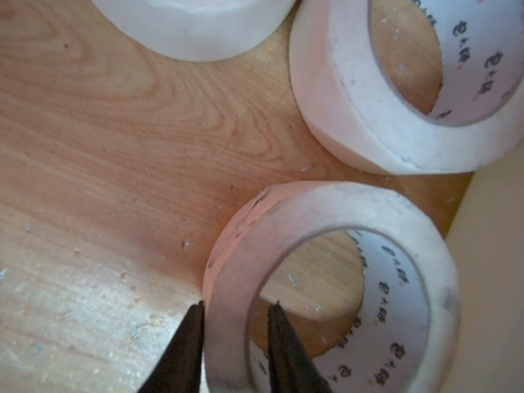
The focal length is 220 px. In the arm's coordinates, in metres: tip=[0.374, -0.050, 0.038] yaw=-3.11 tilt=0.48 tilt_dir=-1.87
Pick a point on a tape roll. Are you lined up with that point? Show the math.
Tape roll: pixel (394, 352)
Spot straight below the gripper: (232, 315)
Offset right in the image ≈ 0.073 m
Offset up in the image ≈ -0.019 m
Image right, in the arm's axes = (cos(yaw), sin(yaw)) = (cos(-3.11), sin(-3.11)) = (-1.000, -0.032)
Image up, in the arm's axes = (-sin(yaw), cos(yaw)) = (0.032, -1.000)
Move = offset right × image right + offset up × image up = 0.073 × (-1.000, -0.032) + (-0.019) × (0.032, -1.000) = (-0.074, 0.017) m
Target = tip + move = (0.374, -0.050) + (-0.074, 0.017) = (0.300, -0.033) m
Length of the move = √((-0.074)² + 0.017²) = 0.076 m
Lined up (within 0.02 m)? 0.076 ≥ 0.02, so no
